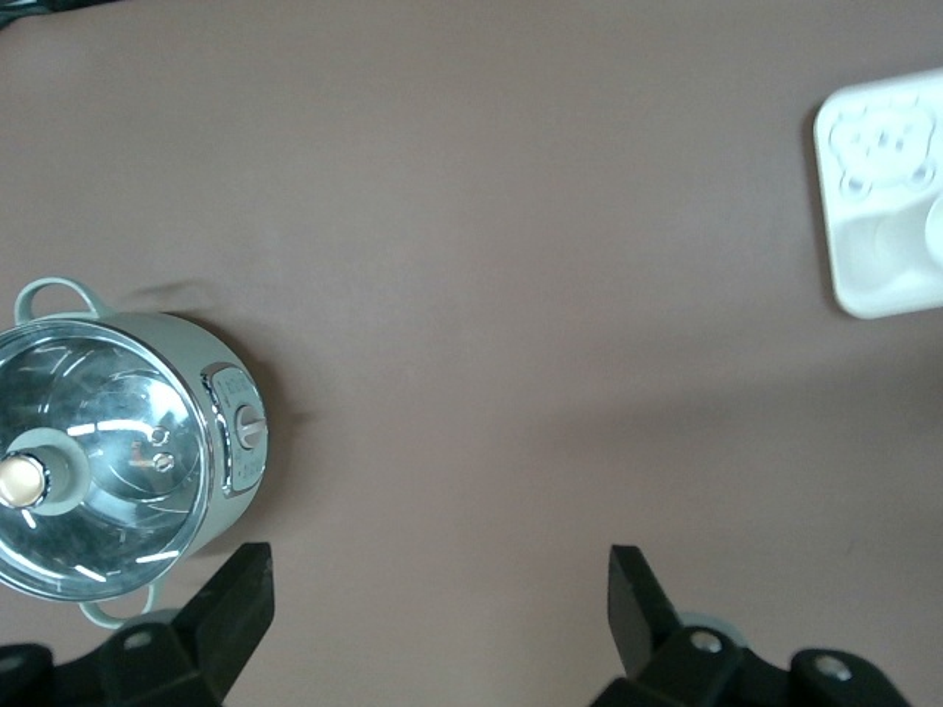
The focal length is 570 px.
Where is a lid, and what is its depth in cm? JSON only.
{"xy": [103, 479], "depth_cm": 55.8}
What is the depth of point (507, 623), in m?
0.616
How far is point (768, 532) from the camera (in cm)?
59.9
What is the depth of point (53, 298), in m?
0.598
